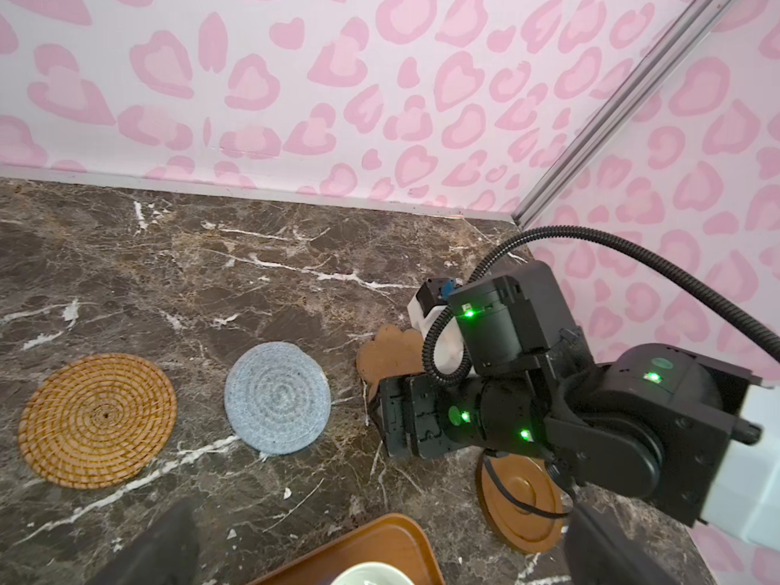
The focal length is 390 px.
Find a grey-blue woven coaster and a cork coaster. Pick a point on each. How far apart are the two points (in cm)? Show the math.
Grey-blue woven coaster: at (278, 391), depth ≈ 38.9 cm
Cork coaster: at (97, 423), depth ≈ 31.8 cm
Difference across the image ≈ 13.0 cm
Depth difference = 38.9 - 31.8 = 7.1 cm
Total distance = √(difference across the image² + depth difference²) = √(13.0² + 7.1²) = 14.8 cm
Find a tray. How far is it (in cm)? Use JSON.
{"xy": [390, 541], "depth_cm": 36.0}
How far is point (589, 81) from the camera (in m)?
0.590
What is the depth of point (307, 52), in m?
0.434
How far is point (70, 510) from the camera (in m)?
0.287
